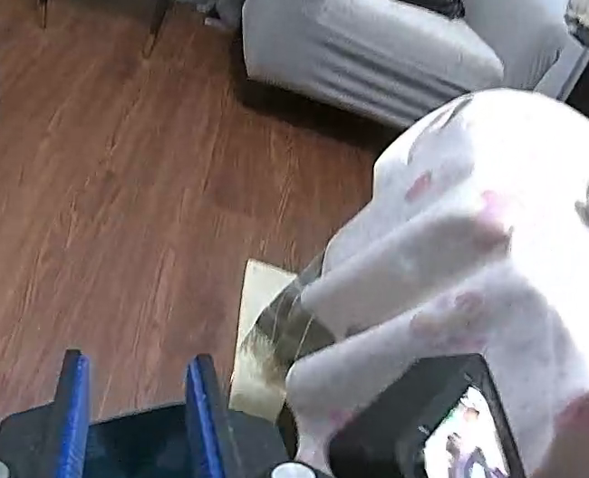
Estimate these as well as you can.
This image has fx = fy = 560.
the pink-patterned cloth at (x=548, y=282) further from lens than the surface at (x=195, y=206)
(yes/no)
no
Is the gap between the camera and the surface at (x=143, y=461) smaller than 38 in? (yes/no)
yes
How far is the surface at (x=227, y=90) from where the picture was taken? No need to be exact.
roughly 136 cm
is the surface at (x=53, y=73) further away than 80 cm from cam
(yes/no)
yes
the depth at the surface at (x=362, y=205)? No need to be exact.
roughly 123 cm
